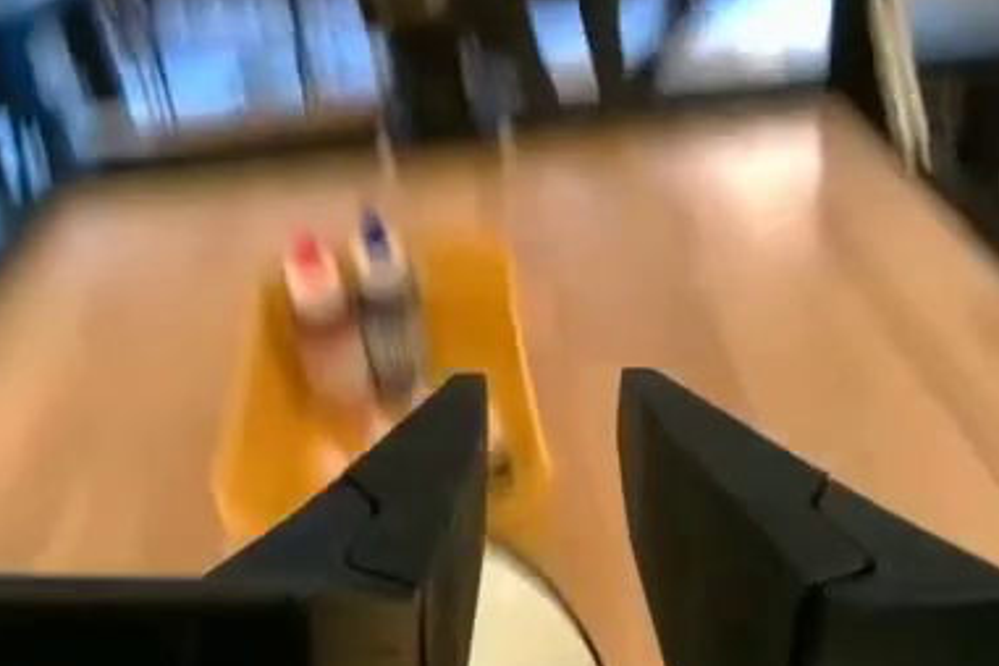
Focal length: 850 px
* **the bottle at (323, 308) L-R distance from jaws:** 0.085 meters to the left
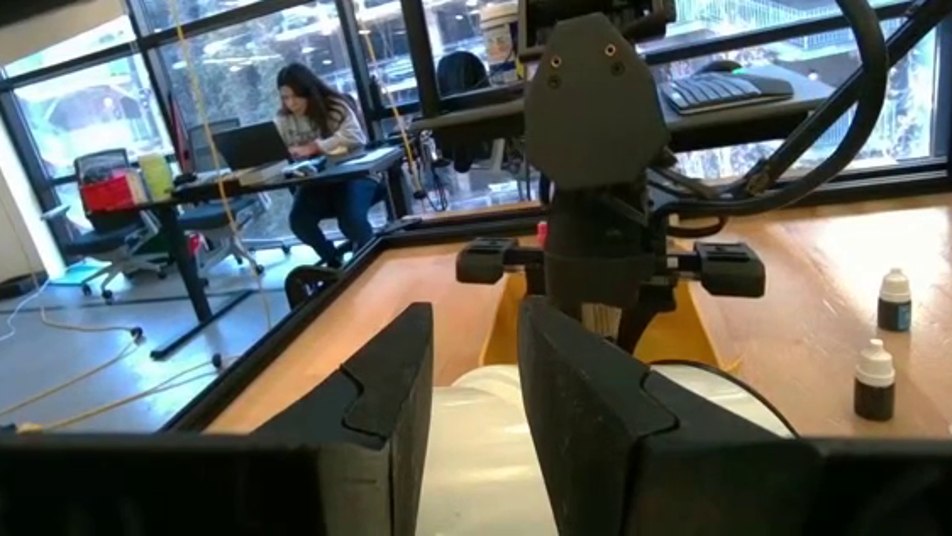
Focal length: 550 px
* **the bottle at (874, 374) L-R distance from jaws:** 0.278 meters to the right
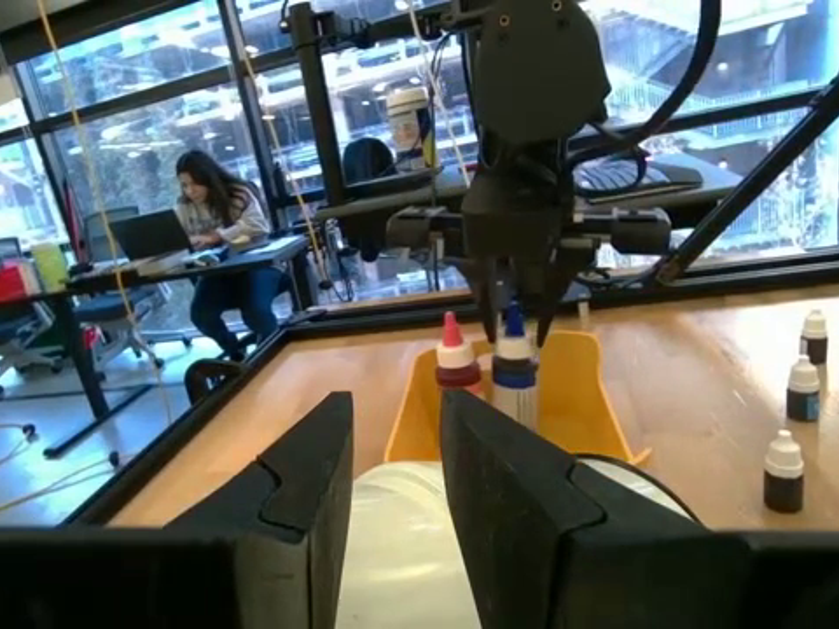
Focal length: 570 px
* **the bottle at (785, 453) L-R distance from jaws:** 0.269 meters to the right
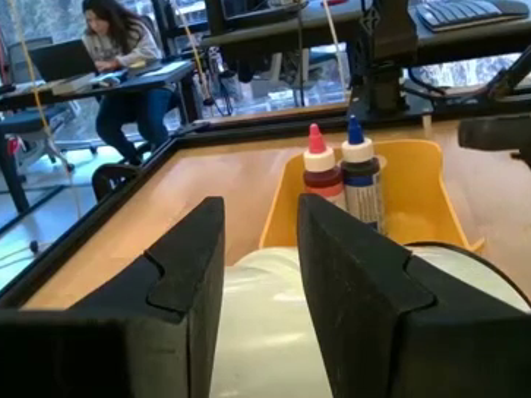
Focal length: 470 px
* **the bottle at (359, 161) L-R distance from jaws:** 0.119 meters to the right
